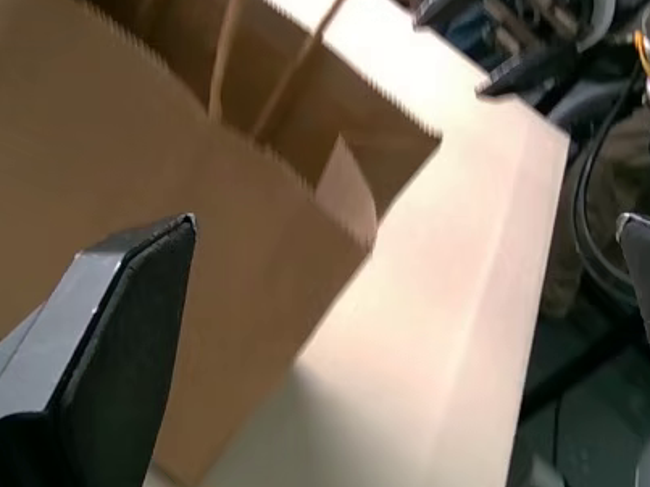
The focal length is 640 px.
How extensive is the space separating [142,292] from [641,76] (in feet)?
1.718

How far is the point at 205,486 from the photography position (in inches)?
9.19

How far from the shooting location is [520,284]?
0.460 m

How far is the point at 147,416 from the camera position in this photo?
0.084 metres

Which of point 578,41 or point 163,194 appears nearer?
point 163,194

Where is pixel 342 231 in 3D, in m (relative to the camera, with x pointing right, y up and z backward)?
(0.006, 0.004, -0.194)

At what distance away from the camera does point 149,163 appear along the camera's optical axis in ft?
0.651

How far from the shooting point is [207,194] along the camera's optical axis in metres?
0.198

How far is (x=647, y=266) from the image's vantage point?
0.096 m

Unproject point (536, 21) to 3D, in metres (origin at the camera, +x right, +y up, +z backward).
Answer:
(0.127, 0.134, -0.367)

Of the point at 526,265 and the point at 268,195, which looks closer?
the point at 268,195

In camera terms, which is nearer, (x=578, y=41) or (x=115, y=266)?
(x=115, y=266)

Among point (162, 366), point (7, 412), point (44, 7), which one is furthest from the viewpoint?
point (44, 7)

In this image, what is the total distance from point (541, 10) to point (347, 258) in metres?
0.251

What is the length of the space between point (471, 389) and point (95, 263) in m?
0.320

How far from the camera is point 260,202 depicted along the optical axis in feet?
0.638

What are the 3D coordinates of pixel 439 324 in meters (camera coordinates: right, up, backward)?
(0.069, -0.048, -0.381)

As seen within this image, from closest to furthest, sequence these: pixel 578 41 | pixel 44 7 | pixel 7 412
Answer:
1. pixel 7 412
2. pixel 44 7
3. pixel 578 41

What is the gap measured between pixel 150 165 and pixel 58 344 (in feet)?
0.456

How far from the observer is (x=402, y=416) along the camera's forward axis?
0.319 m

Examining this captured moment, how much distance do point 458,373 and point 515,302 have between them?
0.333 feet

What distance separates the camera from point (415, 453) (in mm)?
311

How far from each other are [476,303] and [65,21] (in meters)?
0.308
